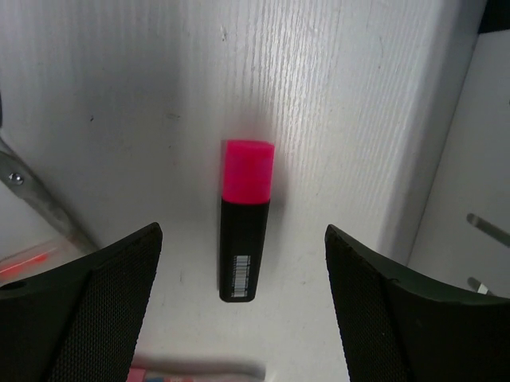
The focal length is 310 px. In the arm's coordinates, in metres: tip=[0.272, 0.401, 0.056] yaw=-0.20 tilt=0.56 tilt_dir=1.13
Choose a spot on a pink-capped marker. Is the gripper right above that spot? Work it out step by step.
Pink-capped marker: pixel (249, 158)
Going straight down, the gripper lands at: (237, 210)
Gap right in the image ≈ 0.006 m
Gap up in the image ≈ 0.030 m
Image right, in the arm's axes = (cos(yaw), sin(yaw)) = (cos(-0.20), sin(-0.20)) = (0.980, -0.199)
Image up, in the arm's axes = (-sin(yaw), cos(yaw)) = (0.199, 0.980)
Move = gap right × image right + gap up × image up = 0.006 × (0.980, -0.199) + 0.030 × (0.199, 0.980) = (0.012, 0.028) m
New position = tip + move = (0.272, 0.401) + (0.012, 0.028) = (0.284, 0.429) m
Length of the move = √(0.012² + 0.028²) = 0.030 m
Lined up (within 0.02 m)? 0.030 ≥ 0.02, so no
